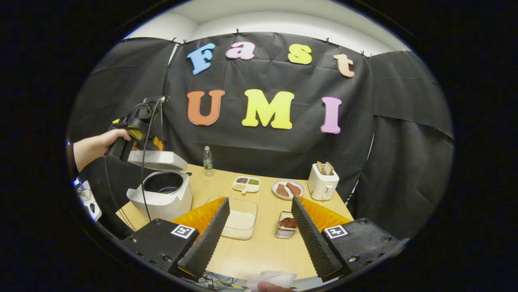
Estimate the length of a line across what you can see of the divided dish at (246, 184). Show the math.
Physical span ≈ 16.3 cm
Edge pixels: (233, 182), (259, 187)
Span in the image = √((259 - 233)² + (187 - 182)²) = 26 px
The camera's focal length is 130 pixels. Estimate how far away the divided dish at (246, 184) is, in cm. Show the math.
Distance = focal length × physical span / span in the image = 130 × 16.3 / 26 = 81.5 cm
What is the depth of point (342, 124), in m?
0.825
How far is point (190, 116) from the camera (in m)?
0.884
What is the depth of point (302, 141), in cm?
89.8
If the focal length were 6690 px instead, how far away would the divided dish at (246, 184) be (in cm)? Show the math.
Distance = focal length × physical span / span in the image = 6690 × 16.3 / 26 = 4194.1 cm
